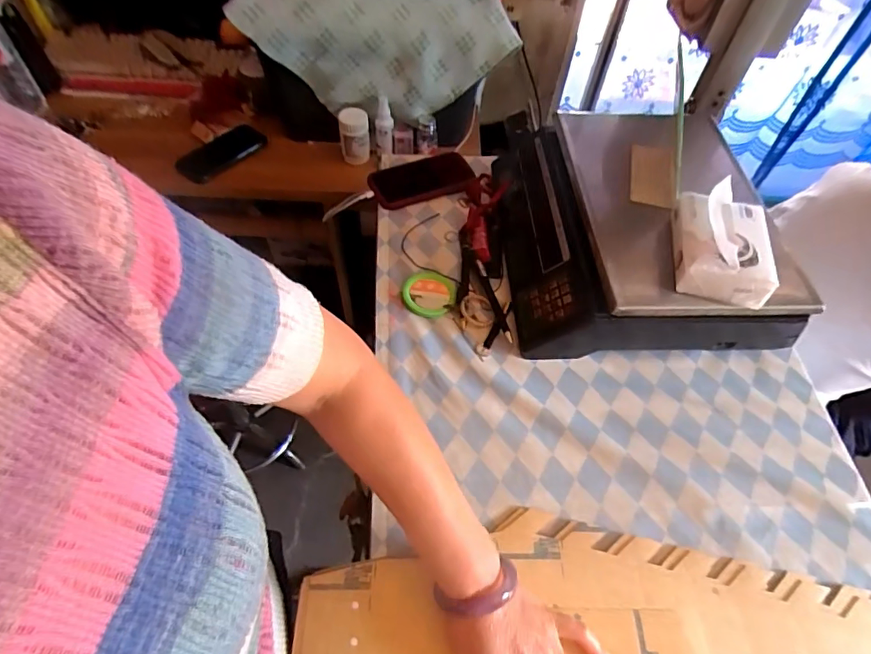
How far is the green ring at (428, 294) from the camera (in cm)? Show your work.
Endpoints: (400, 292), (455, 292)
Real size ≈ 7.1 cm
Size in pixels = 455 - 400 = 55 px
Focal length ≈ 500 px
Distance = focal length × real size / size in pixels = 500 × 7.1 / 55 = 64.5 cm
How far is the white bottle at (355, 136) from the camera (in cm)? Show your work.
Endpoints: (352, 107), (357, 165)
Real size ≈ 11.3 cm
Size in pixels = √((357 - 352)² + (165 - 107)²) = 58 px
Distance = focal length × real size / size in pixels = 500 × 11.3 / 58 = 97.4 cm
